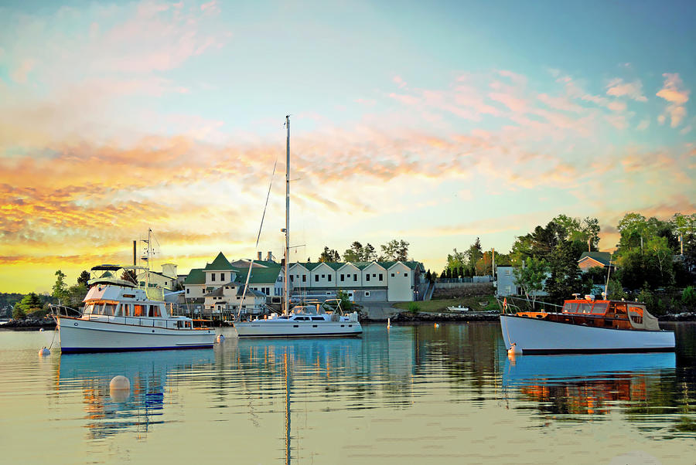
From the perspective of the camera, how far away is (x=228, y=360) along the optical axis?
32.8 metres

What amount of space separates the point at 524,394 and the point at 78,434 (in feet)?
41.7

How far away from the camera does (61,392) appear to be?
20.9 m

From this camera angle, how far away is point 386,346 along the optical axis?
41375 millimetres

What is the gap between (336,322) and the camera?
5450 cm

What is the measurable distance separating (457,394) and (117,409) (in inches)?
399

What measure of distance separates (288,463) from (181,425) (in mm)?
4648

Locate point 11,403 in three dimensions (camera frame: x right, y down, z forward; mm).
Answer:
(-10433, 5306, 18719)

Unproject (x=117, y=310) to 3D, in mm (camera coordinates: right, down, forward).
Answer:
(-14956, 5053, 39281)

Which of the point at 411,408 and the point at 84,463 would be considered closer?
the point at 84,463

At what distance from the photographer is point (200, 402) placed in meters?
18.3

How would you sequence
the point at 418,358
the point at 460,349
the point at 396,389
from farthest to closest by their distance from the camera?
the point at 460,349 → the point at 418,358 → the point at 396,389

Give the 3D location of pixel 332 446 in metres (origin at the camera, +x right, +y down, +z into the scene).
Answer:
(-0.31, 4.45, 12.58)

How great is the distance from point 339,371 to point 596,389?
10922 mm

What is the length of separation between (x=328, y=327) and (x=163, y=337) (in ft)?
56.4

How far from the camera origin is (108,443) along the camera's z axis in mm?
12953

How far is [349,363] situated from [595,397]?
46.9ft

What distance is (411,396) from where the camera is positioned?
18.7 m

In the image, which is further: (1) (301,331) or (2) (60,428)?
(1) (301,331)

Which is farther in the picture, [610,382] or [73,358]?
[73,358]

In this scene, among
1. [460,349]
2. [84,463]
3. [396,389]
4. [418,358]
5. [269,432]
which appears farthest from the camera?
[460,349]

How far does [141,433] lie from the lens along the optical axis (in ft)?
45.5

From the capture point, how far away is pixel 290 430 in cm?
1402
